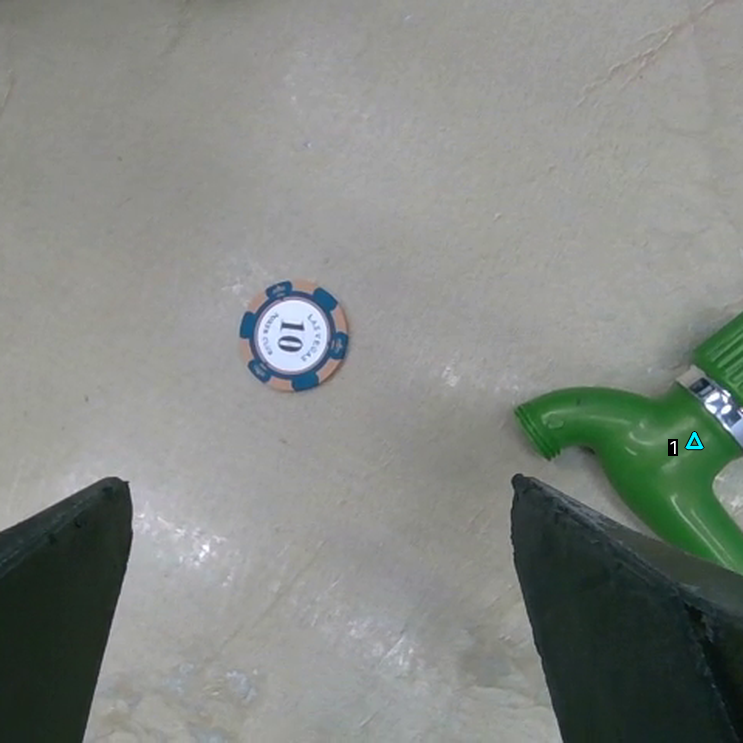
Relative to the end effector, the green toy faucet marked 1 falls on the right.
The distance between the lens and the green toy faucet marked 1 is 19.2 centimeters.
